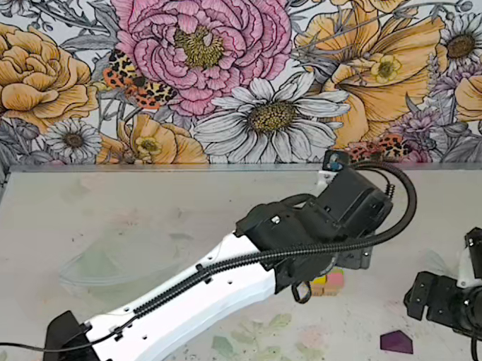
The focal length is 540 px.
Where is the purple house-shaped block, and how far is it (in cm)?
(393, 340), 96.2 cm
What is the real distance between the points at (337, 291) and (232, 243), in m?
0.534
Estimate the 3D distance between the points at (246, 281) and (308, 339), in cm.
48.9
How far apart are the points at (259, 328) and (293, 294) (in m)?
0.340
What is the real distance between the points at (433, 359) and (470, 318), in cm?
29.3
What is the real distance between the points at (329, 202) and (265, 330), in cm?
46.1
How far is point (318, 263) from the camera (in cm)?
55.0
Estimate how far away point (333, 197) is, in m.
0.576
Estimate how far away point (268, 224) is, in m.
0.544
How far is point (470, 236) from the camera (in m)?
0.655
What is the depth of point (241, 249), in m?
0.527
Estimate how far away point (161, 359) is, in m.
0.506
